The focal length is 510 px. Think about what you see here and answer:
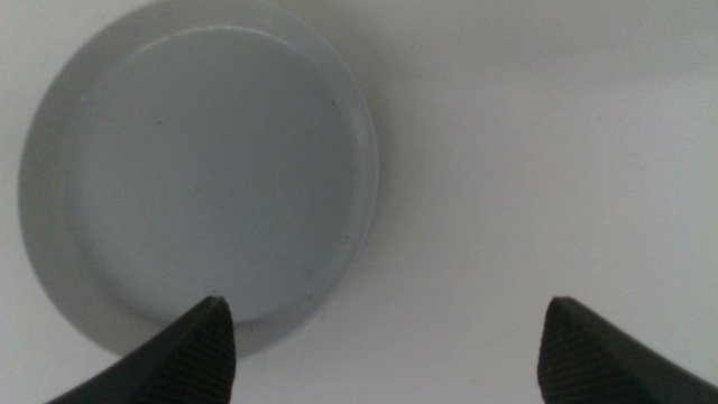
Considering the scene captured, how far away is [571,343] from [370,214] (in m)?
0.158

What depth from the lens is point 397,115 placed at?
25.8 centimetres

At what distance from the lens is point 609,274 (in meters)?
0.237

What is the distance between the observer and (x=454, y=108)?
10.02 inches

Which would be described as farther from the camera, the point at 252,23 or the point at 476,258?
the point at 252,23

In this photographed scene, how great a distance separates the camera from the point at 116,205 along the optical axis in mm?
270

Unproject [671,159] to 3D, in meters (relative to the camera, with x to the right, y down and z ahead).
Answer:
(0.146, -0.019, 0.238)

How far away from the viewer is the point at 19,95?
28.7 centimetres

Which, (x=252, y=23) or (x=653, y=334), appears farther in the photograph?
(x=252, y=23)

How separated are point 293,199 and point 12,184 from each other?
0.531 ft

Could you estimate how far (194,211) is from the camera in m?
0.263

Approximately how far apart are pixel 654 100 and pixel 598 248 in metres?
0.075

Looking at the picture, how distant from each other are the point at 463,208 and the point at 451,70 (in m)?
0.070

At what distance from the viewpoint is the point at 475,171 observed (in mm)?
250

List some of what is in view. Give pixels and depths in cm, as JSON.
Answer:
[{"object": "grey bowl", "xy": [201, 170], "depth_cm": 26.5}]

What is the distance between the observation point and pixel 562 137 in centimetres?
24.6

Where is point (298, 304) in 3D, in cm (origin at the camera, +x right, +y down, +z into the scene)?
(-3.0, 5.2, 25.5)
